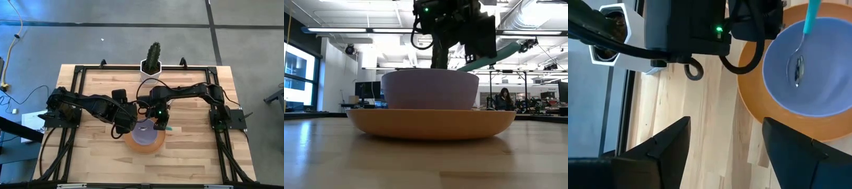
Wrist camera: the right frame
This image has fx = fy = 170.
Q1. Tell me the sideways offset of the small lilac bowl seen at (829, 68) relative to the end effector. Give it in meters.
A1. 0.19 right

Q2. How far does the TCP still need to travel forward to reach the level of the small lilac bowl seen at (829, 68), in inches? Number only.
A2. 8

